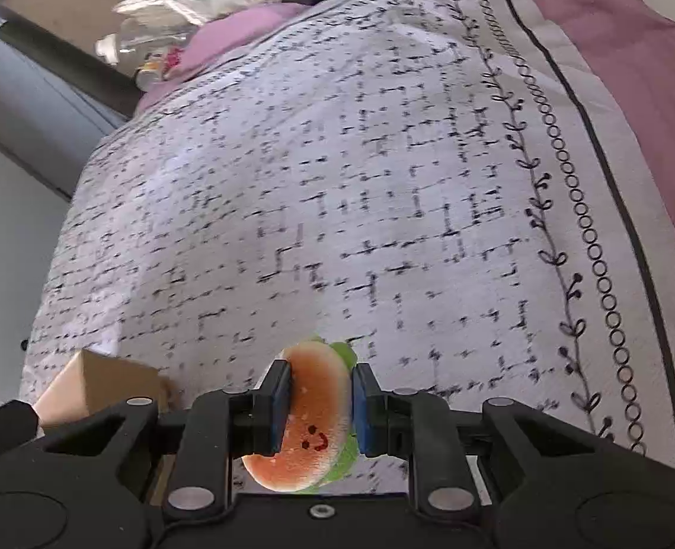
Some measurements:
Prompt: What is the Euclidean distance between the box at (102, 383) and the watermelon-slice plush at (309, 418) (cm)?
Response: Roughly 22 cm in a straight line.

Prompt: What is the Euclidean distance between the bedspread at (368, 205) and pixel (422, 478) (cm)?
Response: Roughly 28 cm in a straight line.

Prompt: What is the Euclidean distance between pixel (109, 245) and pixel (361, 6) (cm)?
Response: Roughly 44 cm in a straight line.

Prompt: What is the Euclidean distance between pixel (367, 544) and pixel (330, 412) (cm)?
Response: Roughly 8 cm in a straight line.

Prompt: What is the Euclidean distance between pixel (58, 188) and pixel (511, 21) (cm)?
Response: Roughly 173 cm in a straight line.

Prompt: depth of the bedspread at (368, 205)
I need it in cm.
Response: Somewhere near 33 cm.

